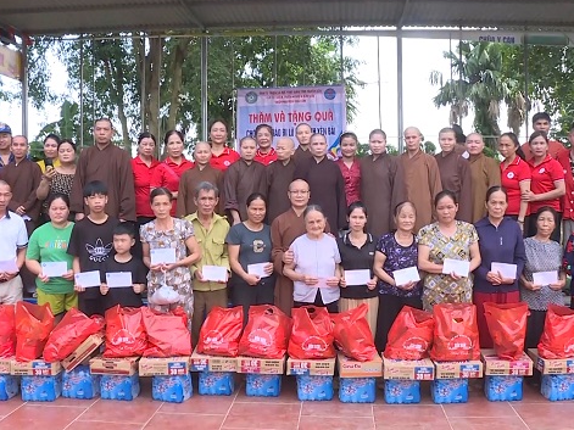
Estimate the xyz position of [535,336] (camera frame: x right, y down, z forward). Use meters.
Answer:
(1.80, 0.88, 4.36)

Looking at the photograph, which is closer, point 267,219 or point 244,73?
point 267,219

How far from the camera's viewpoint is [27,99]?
29.9 feet

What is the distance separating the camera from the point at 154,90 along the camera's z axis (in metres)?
10.7

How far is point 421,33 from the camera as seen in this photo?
8.57m

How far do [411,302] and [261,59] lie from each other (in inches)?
236

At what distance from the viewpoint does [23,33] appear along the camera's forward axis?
8921 millimetres

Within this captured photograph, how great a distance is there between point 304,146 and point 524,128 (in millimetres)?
5041

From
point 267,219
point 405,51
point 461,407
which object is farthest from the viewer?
point 405,51

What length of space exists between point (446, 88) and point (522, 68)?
4.72 feet

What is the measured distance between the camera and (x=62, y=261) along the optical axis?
177 inches

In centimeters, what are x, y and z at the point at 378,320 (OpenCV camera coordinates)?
(67, 77, 443)

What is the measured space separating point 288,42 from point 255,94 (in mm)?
1140

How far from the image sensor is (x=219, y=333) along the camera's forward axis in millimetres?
4121

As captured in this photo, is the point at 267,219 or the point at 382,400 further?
the point at 267,219

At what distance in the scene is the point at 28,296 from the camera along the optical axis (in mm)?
5697

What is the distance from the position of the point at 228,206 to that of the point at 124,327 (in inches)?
59.0

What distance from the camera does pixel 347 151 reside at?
5.35 metres

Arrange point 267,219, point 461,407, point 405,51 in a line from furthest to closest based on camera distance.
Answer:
point 405,51 > point 267,219 > point 461,407

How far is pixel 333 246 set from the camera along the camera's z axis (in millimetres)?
4378

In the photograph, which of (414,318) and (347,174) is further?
(347,174)

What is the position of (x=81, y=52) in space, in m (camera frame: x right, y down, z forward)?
(-3.21, -2.53, 9.65)

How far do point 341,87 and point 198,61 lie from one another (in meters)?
2.64
